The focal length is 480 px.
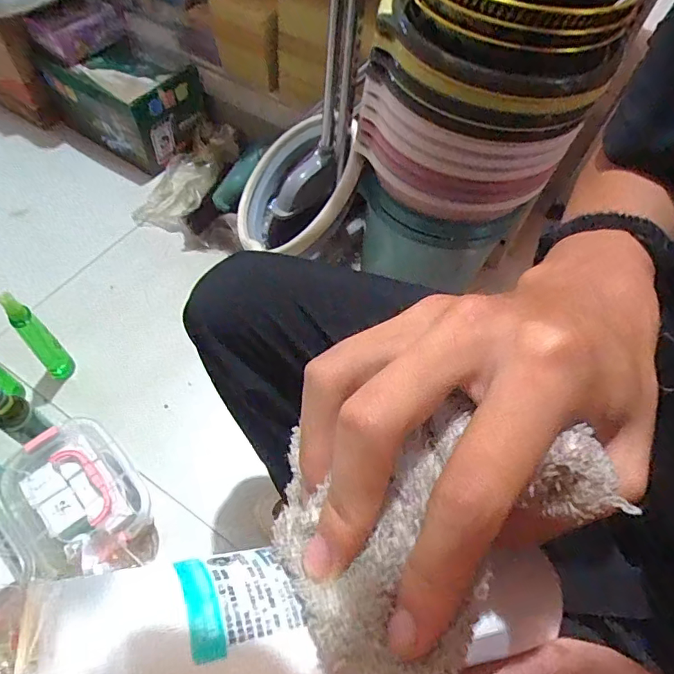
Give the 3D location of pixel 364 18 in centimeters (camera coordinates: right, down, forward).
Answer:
(3.4, -39.8, 58.5)

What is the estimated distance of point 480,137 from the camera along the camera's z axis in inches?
21.19

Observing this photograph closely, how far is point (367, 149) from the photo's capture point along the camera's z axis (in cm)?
67.1

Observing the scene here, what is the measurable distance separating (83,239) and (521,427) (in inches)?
43.64

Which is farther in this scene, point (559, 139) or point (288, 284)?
point (559, 139)

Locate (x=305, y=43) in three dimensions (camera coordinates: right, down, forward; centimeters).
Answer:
(-6.4, -59.9, 95.3)

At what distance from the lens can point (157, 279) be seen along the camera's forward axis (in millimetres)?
971

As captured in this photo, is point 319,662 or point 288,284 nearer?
point 319,662

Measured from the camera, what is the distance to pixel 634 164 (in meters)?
0.301

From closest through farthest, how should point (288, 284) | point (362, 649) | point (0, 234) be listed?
point (362, 649)
point (288, 284)
point (0, 234)

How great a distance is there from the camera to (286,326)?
0.409m

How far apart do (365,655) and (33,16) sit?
1327mm

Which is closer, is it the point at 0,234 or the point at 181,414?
the point at 181,414

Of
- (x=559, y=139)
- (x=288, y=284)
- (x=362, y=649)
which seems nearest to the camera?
(x=362, y=649)

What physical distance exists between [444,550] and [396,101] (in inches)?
22.39

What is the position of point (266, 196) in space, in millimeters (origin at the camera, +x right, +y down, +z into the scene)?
(-135, -272, 908)

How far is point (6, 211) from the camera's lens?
99.5cm

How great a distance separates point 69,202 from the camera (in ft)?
3.444

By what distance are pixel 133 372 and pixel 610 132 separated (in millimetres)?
791

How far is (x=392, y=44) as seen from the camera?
1.773ft

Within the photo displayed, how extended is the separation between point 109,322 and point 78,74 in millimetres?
562

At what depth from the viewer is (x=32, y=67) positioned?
1.011m

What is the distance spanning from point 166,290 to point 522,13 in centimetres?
76.7
